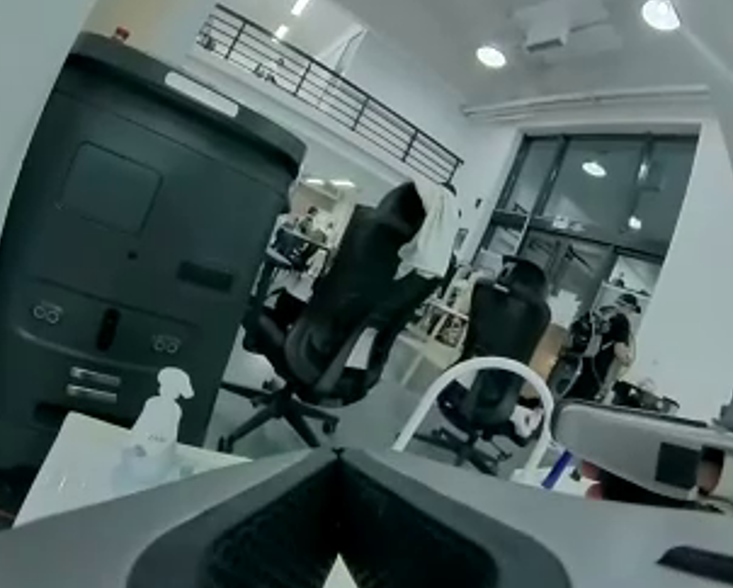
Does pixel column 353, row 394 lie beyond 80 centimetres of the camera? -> Yes
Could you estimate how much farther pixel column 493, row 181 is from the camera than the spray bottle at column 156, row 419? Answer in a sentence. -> The gap is 647 centimetres.
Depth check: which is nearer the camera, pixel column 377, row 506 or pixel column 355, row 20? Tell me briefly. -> Looks like pixel column 377, row 506.
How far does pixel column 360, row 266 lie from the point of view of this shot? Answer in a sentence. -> The depth is 114 centimetres.
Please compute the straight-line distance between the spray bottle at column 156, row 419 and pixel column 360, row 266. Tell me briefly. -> approx 82 centimetres
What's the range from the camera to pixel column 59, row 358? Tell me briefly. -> 54 centimetres.
